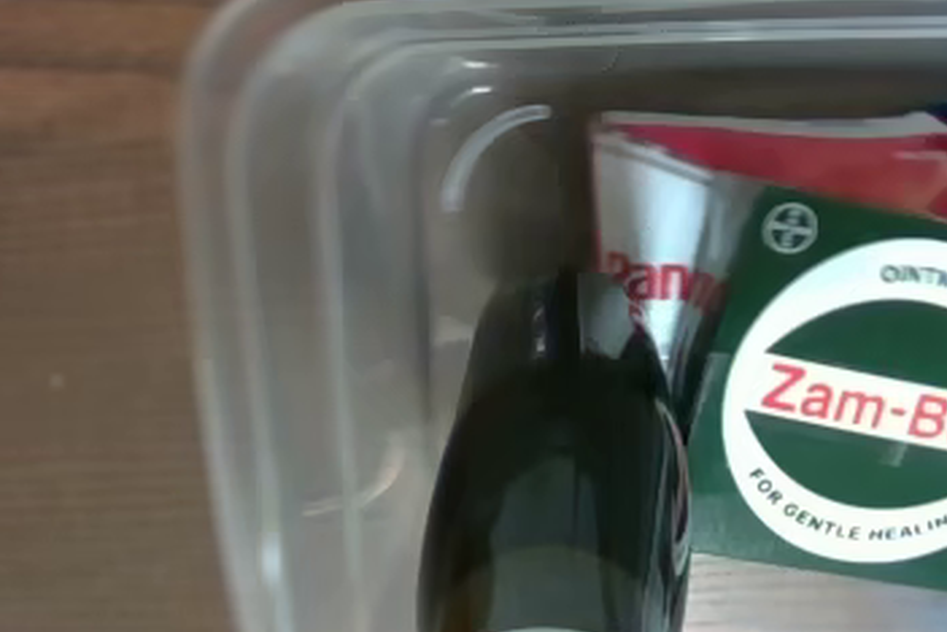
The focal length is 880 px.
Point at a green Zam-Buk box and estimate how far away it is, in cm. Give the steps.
Location: (907, 322)
Opposite edges: (856, 574), (933, 221)
Size in the image = √((933 − 856)² + (574 − 221)²) = 361 px
Real size ≈ 6.0 cm
Distance = focal length × real size ÷ size in the image = 880 × 6.0 ÷ 361 = 14.6 cm
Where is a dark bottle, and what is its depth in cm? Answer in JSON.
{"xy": [559, 498], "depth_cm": 10.9}
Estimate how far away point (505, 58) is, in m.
0.191
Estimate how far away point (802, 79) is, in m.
0.189
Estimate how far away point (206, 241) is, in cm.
20.8
